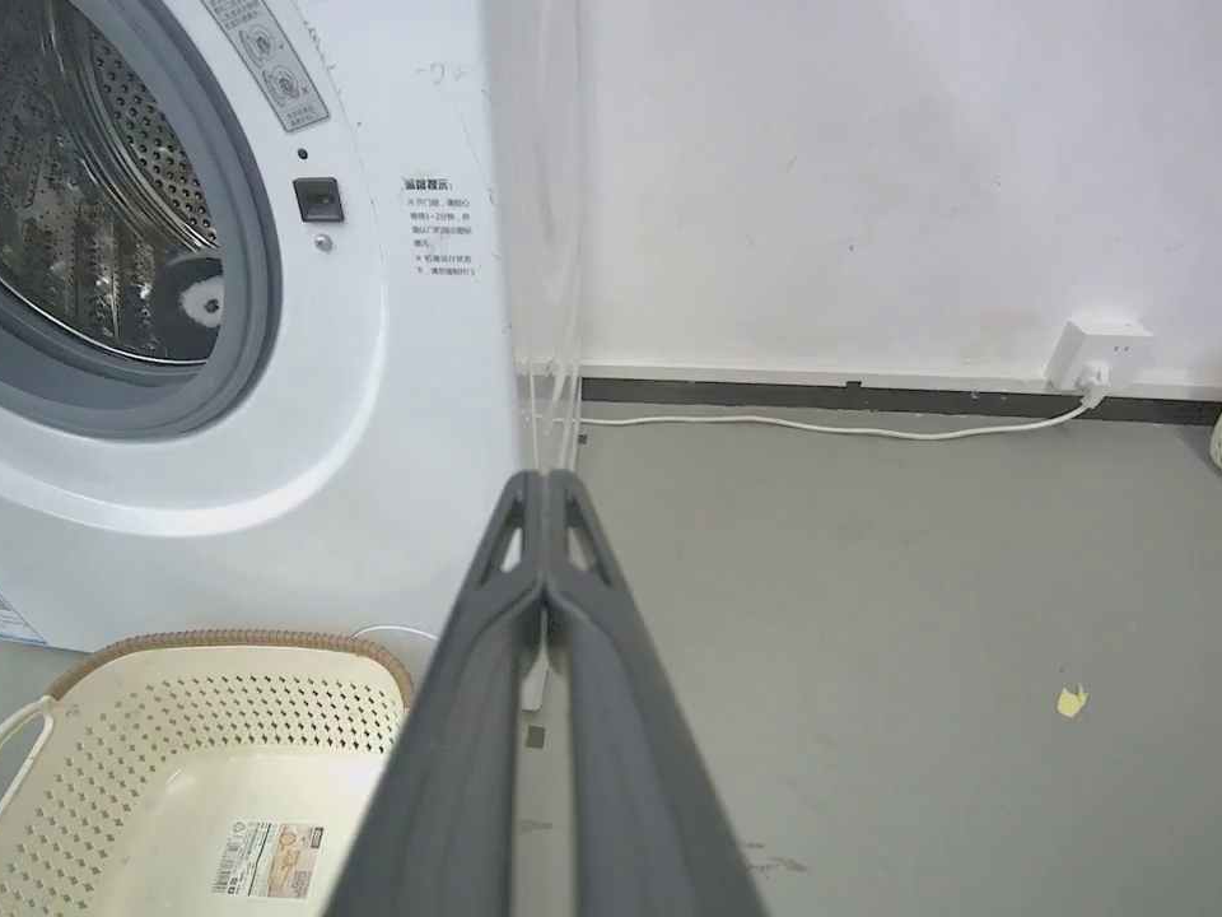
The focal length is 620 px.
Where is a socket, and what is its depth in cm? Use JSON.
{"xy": [1100, 339], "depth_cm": 77.3}
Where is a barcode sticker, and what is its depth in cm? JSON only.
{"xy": [269, 848], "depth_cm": 50.5}
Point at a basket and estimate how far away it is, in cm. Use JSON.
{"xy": [183, 804], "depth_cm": 53.8}
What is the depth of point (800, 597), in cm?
68.5
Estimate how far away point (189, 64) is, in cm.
28.8
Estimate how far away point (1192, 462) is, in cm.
79.9
